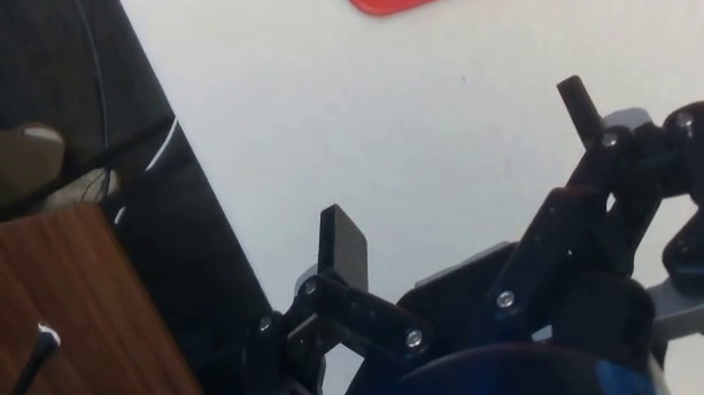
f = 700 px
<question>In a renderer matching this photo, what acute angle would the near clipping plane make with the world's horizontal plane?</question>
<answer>35 degrees.</answer>
